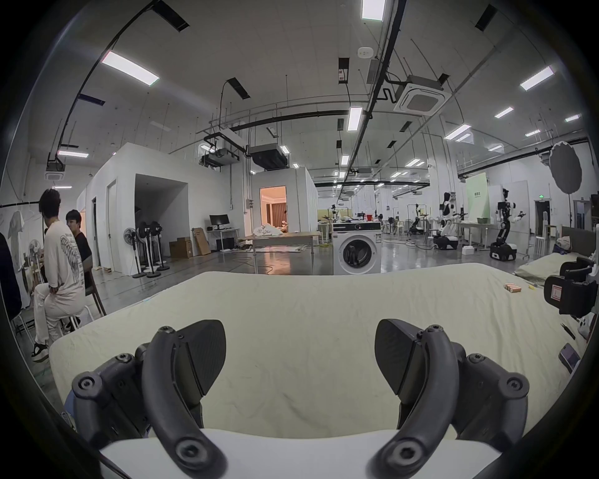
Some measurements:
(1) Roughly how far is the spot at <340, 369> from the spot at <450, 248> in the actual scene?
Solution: around 17.0 feet
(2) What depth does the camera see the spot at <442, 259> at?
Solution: around 9.6 feet
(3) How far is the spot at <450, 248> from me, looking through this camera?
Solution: around 12.0 feet
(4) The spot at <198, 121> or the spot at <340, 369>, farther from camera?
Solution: the spot at <198, 121>
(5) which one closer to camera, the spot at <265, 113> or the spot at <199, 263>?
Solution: the spot at <199, 263>
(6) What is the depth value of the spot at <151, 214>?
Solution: around 16.2 feet
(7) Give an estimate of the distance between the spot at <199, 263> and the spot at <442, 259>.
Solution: around 18.4 feet
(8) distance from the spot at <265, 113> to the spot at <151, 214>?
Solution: around 18.4 feet
